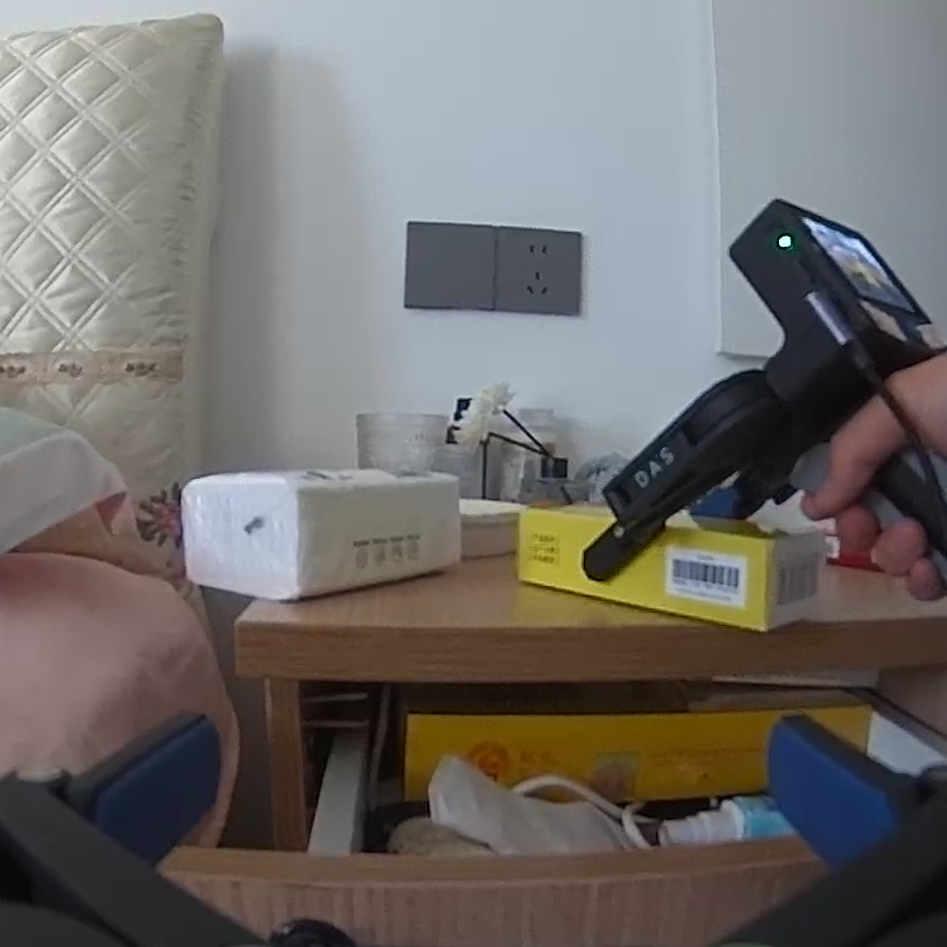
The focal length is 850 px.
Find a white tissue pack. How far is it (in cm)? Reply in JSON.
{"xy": [266, 534], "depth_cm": 39.1}
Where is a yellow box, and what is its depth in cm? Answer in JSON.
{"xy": [741, 575], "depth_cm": 35.8}
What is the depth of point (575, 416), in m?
0.81
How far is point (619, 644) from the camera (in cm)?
36.4
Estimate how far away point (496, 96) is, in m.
0.77
